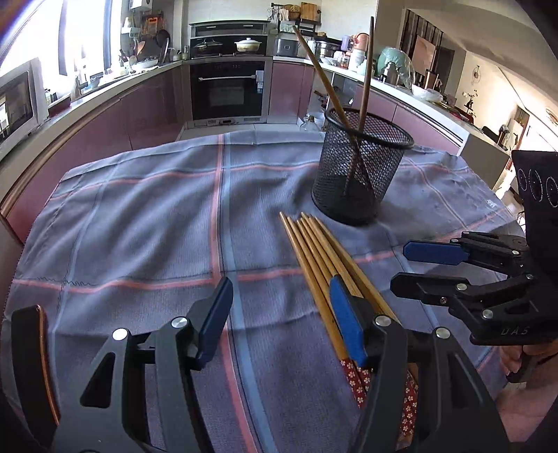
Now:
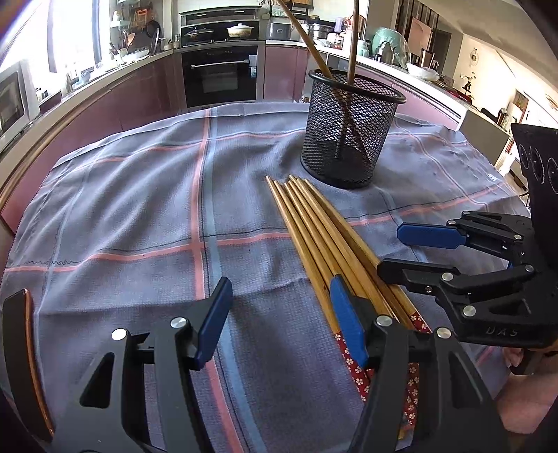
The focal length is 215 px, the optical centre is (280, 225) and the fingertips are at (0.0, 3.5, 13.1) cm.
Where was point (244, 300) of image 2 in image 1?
[262, 330]
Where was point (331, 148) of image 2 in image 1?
[340, 185]
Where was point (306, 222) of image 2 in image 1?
[316, 258]
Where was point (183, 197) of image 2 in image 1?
[202, 230]
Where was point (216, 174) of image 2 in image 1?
[232, 208]
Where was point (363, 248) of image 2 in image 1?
[366, 284]
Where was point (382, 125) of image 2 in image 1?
[390, 166]
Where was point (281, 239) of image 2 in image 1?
[295, 275]
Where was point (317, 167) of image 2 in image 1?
[327, 204]
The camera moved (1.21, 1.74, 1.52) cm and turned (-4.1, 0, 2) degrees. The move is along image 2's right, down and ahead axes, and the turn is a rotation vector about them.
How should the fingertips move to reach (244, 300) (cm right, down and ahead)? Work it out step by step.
Match in image 1: (262, 330)
Lens distortion: small
With the camera's turn undone = (262, 330) rotated by (4.1, 0, -2) degrees = (266, 312)
Parallax in x = 266 − 244 = 22 px
Pixels from centre = 266 − 280 = -14 px
Depth = (focal length × move right − pixels from centre × move ahead) ÷ parallax = (215 × 1.21 − (-14) × 1.52) ÷ 22 = (260.15 − (-21.28)) ÷ 22 = 281.43 ÷ 22 = 12.8 cm
Right of the camera ≈ -2.3 cm
Down from the camera ≈ 4.7 cm
From the fingertips = (right, down, depth) − fingertips = (-2.3, 4.7, 12.8) − (0.0, 3.5, 13.1) = (-2.3, 1.2, -0.3) cm
Between the fingers? maybe
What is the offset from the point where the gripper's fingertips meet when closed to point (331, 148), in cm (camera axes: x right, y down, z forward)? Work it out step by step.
Match in image 1: (340, 185)
Lens distortion: too large to triangulate
Depth by eye ≈ 17.4 cm
Right of the camera ≈ 4.4 cm
Down from the camera ≈ -6.6 cm
From the fingertips = (right, down, depth) − fingertips = (4.4, -6.6, 17.4) − (0.0, 3.5, 13.1) = (4.4, -10.1, 4.3) cm
Between the fingers? no
